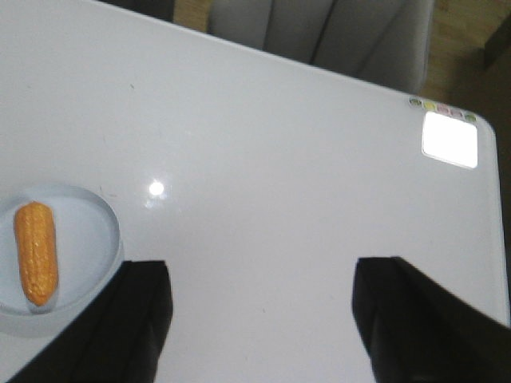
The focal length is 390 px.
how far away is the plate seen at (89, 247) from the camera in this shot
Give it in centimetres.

53.9 centimetres

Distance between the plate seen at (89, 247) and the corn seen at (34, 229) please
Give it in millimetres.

72 millimetres

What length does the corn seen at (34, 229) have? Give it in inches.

5.1 inches

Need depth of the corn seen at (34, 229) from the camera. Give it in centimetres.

49.9 centimetres

